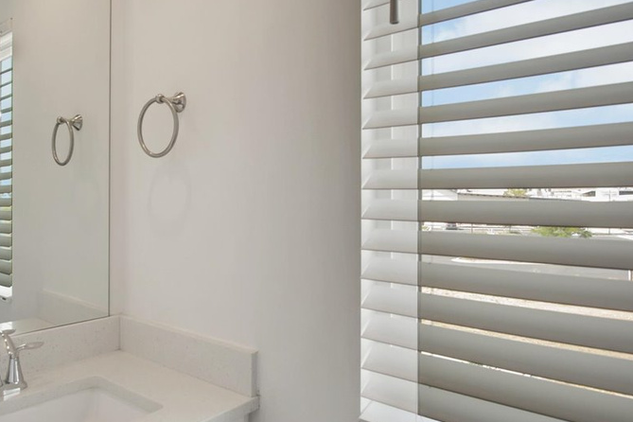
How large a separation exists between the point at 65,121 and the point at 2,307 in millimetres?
602

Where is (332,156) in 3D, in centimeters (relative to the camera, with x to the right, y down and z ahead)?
(3, -12, 102)

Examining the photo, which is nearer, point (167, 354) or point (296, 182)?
point (296, 182)

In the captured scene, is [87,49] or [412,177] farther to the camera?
[87,49]

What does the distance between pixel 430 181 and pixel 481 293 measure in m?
0.23

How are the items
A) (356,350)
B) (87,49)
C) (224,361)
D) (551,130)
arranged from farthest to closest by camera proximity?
(87,49), (224,361), (356,350), (551,130)

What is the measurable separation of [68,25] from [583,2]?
1.41 metres

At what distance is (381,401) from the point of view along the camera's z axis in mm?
914

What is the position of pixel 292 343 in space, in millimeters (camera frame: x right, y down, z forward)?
(-59, 320, 1072)

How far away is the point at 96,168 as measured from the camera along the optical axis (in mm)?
1469

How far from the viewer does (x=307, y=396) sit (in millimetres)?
1048

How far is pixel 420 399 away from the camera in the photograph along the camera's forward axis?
2.85ft

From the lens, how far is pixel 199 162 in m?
1.26

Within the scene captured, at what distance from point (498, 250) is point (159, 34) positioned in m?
1.16

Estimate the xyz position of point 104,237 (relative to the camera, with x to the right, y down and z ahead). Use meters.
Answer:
(-0.72, 0.09, 1.48)

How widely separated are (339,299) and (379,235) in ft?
0.59

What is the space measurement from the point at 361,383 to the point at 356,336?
97 millimetres

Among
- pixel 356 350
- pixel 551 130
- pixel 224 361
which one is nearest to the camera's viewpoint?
pixel 551 130

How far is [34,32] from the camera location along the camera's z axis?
1.32 meters

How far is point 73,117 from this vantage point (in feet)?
4.65

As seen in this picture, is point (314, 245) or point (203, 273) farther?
point (203, 273)

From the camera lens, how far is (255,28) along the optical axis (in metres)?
1.15

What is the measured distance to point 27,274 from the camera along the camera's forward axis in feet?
4.20
